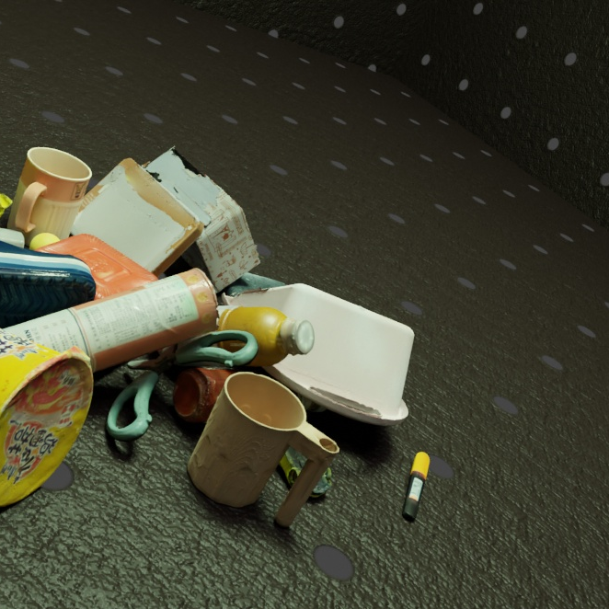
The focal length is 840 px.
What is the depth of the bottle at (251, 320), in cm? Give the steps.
Opposite edges: (169, 348), (305, 354)
Physical size across the view ≈ 14.9 cm
Size in pixels = √((305 - 169)² + (354 - 348)²) = 136 px
Distance from the camera = focal length · physical size / size in pixels = 840 · 14.9 / 136 = 92.0 cm
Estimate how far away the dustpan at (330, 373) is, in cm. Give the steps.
Opposite edges: (227, 306), (406, 379)
Physical size across the view ≈ 23.8 cm
Size in pixels = √((406 - 227)² + (379 - 306)²) = 193 px
Distance from the camera = focal length · physical size / size in pixels = 840 · 23.8 / 193 = 103.6 cm
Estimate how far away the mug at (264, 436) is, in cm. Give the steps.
Opposite edges: (279, 382), (218, 503)
Physical size across the view ≈ 13.0 cm
Size in pixels = √((279 - 218)² + (503 - 382)²) = 136 px
Distance from the camera = focal length · physical size / size in pixels = 840 · 13.0 / 136 = 80.3 cm
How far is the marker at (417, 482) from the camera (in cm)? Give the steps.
Opposite edges: (424, 452), (406, 520)
Physical size across the view ≈ 8.0 cm
Size in pixels = √((424 - 406)² + (520 - 452)²) = 70 px
Distance from the camera = focal length · physical size / size in pixels = 840 · 8.0 / 70 = 96.0 cm
